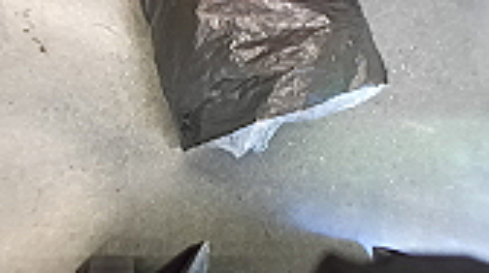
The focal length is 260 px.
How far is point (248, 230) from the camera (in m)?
0.485
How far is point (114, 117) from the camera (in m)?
0.388
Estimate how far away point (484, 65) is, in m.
0.856
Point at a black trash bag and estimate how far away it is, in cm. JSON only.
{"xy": [260, 59], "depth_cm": 25.2}
